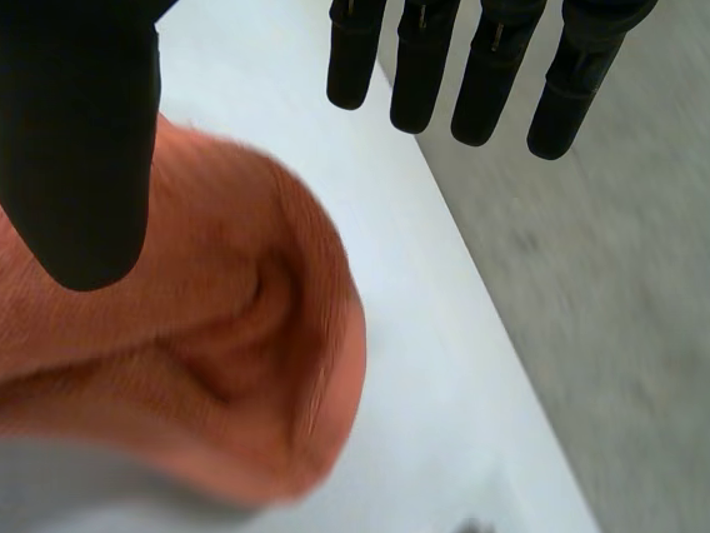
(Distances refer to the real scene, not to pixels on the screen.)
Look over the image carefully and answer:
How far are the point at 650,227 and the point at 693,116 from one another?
12.0 centimetres

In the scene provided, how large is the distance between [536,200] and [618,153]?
0.101m

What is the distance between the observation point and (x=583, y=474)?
1.938 ft

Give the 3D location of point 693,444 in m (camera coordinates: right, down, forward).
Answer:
(0.355, 0.187, 0.525)

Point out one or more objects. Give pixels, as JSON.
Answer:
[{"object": "towel", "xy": [198, 333]}]

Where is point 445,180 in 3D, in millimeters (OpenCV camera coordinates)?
(124, -118, 679)

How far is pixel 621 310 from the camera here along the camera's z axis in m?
0.556

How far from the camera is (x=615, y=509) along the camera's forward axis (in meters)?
0.575

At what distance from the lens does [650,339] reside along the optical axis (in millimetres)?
540

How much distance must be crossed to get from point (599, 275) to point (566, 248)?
0.155 ft

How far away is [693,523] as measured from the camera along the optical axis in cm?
53.1

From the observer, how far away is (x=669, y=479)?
1.773ft

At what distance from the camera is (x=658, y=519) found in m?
0.550

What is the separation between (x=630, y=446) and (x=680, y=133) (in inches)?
13.61

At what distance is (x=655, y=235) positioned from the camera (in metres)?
0.534
